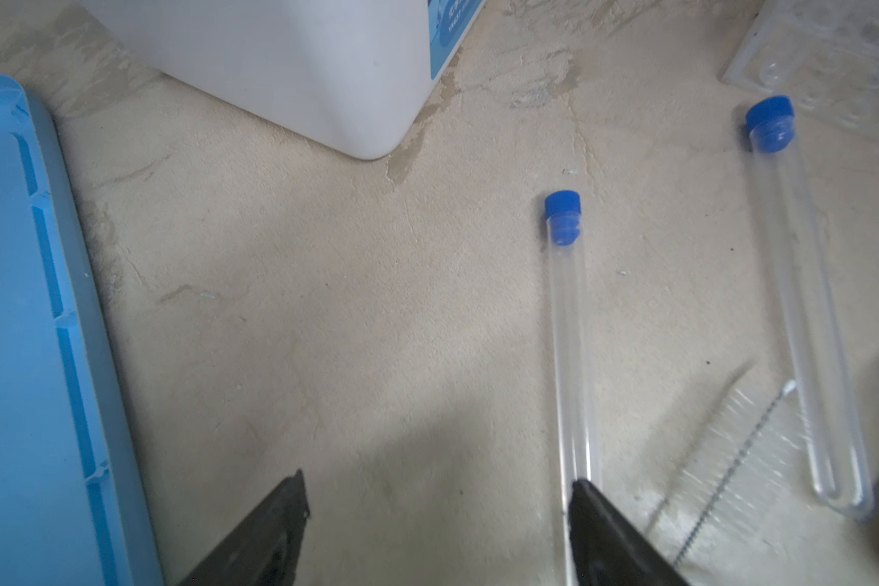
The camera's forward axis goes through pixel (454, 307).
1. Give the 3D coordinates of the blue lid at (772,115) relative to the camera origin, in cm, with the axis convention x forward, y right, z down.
(15.7, 15.2, -7.8)
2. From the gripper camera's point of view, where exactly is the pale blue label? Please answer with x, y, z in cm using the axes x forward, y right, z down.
(16.7, 0.5, -12.0)
